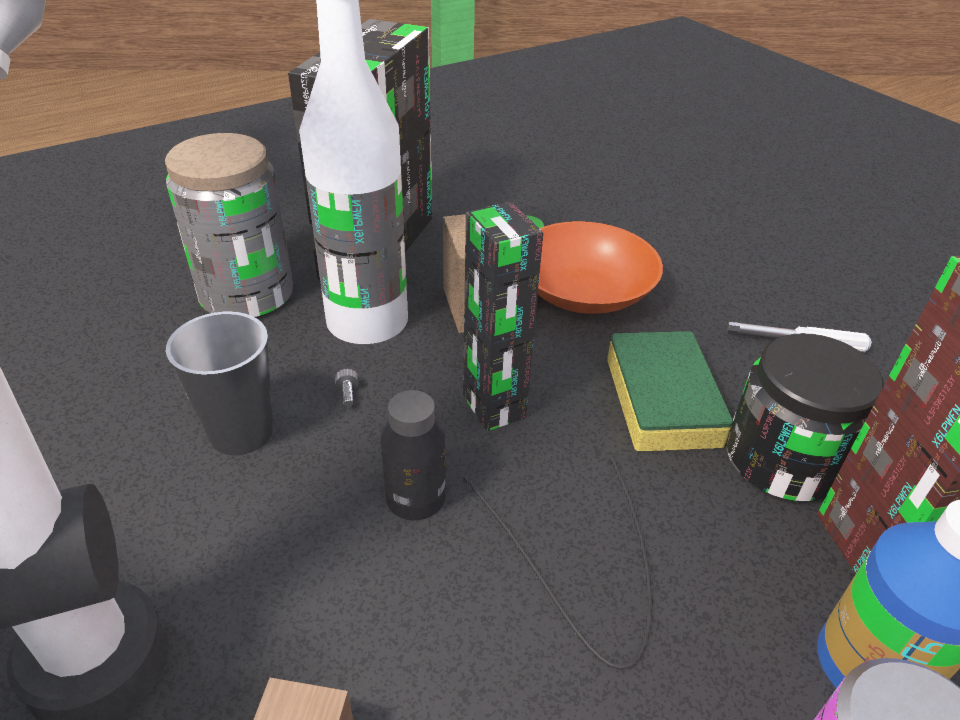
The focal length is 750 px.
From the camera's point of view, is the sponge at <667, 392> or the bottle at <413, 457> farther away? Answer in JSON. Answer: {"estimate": "sponge"}
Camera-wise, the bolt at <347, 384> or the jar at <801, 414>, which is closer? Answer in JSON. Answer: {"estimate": "jar"}
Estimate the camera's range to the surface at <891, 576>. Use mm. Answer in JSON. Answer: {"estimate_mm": 389}
